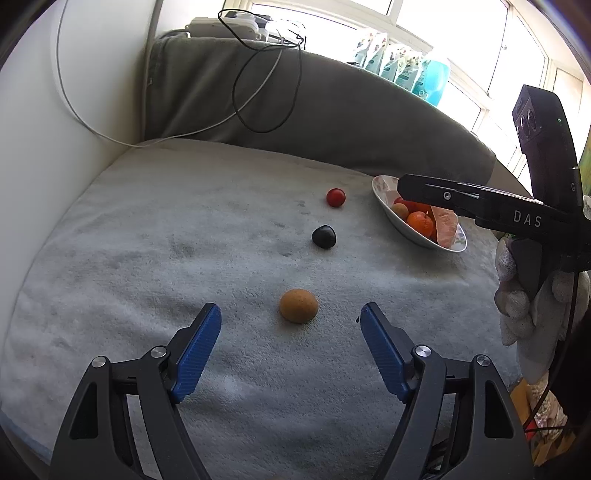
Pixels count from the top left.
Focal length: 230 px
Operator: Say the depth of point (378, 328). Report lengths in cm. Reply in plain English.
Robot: Relative to the camera, point (378, 328) sits at a depth of 8.8 cm.
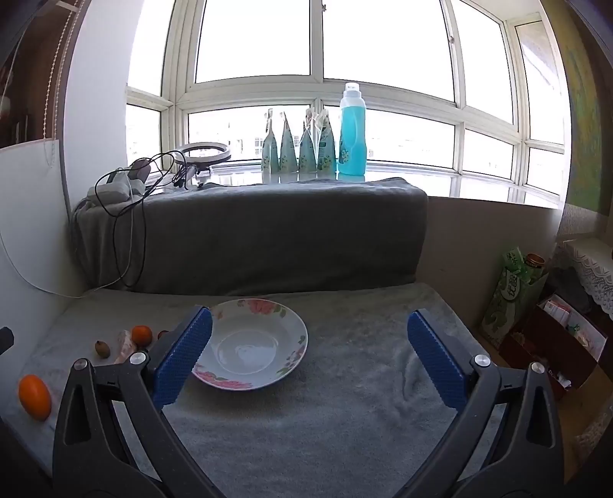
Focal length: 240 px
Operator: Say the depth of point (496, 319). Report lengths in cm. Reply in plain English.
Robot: Relative to the camera, point (496, 319) sits at a depth of 53.1 cm.
